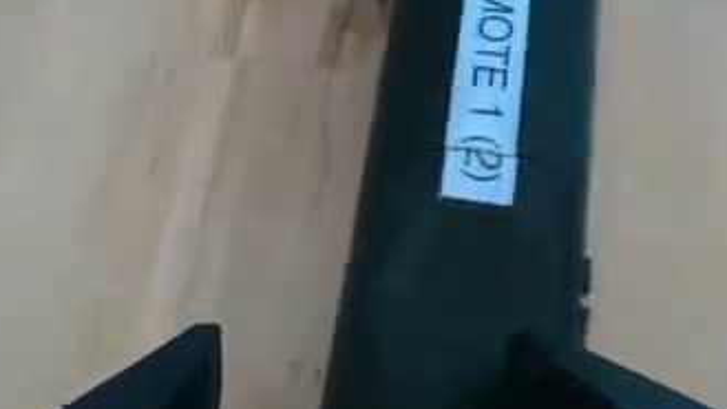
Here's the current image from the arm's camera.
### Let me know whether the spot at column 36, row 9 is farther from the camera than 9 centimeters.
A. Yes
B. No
A

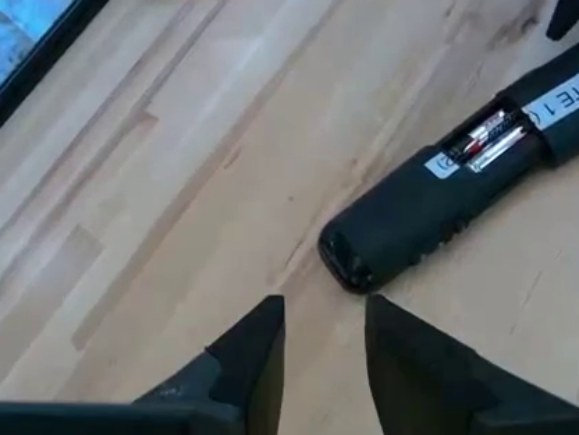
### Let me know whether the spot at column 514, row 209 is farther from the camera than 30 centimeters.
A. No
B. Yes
A

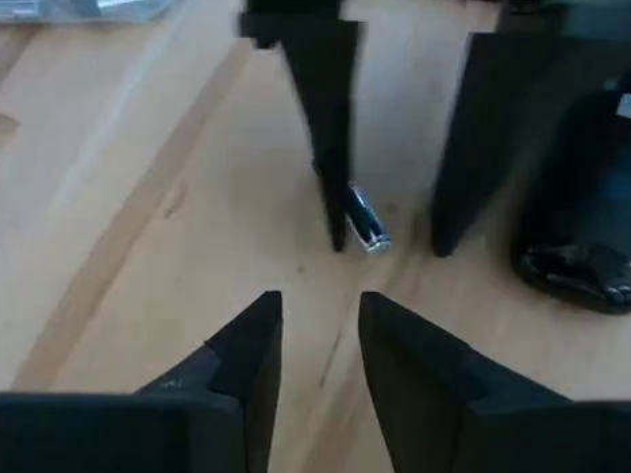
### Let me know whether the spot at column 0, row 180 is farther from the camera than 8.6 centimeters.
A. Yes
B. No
A

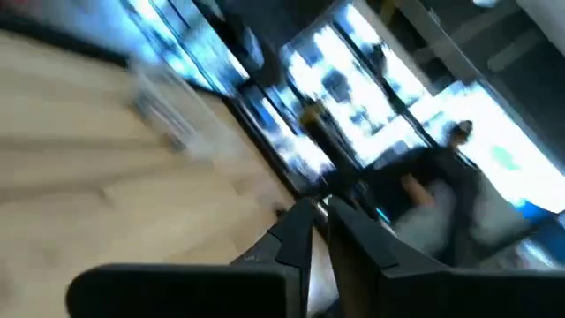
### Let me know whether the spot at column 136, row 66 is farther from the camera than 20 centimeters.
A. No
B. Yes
B

